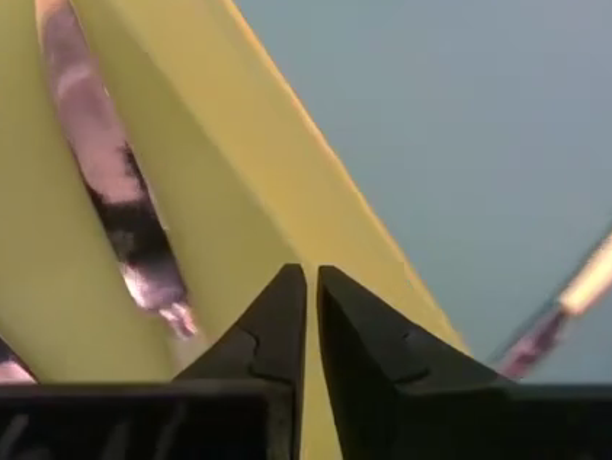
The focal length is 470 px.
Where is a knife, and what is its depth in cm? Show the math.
Location: (92, 124)
Edge pixels: (85, 181), (136, 160)
Size in pixels = sqrt((136 - 85)**2 + (181 - 160)**2) = 55 px
True size ~ 1.9 cm
Distance = focal length * true size / size in pixels = 470 * 1.9 / 55 = 16.2 cm
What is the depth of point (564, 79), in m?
0.239
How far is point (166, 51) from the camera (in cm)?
17.1
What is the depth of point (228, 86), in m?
0.180
